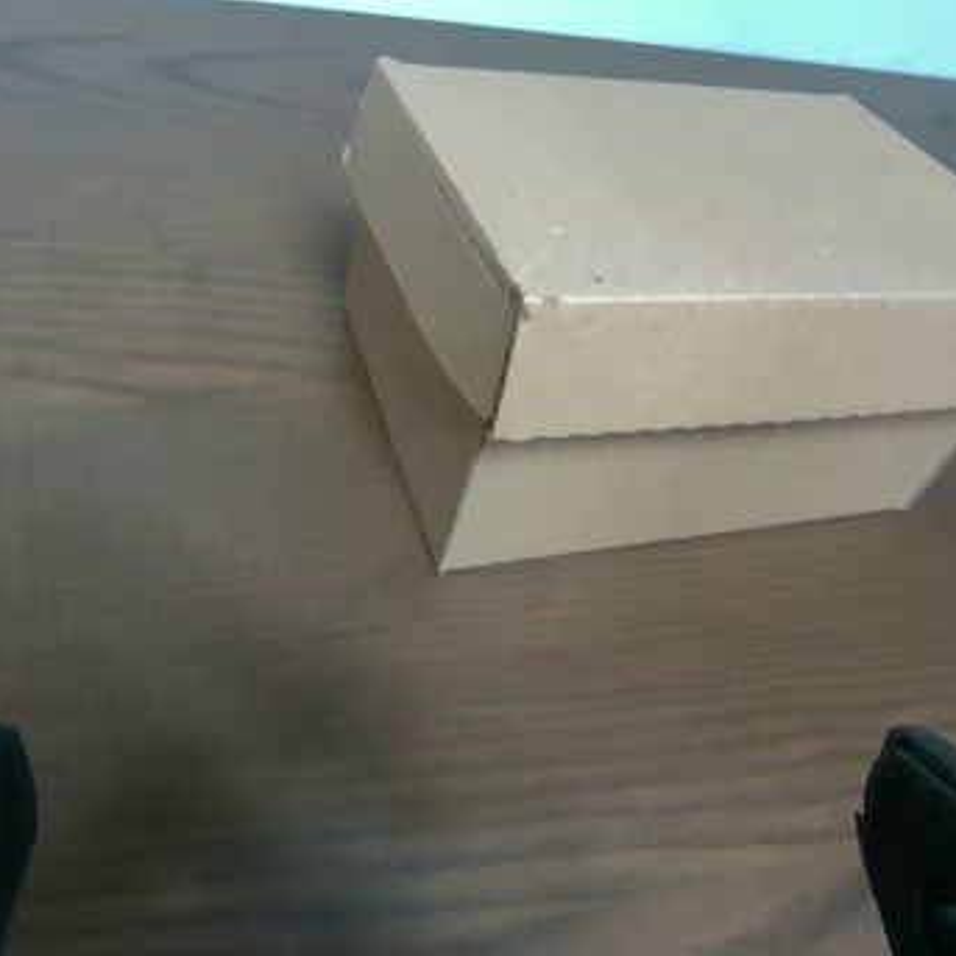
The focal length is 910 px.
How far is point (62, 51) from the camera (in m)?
0.462
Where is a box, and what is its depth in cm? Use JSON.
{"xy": [703, 313], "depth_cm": 22.0}
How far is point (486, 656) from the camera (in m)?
0.264
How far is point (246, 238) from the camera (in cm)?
38.3
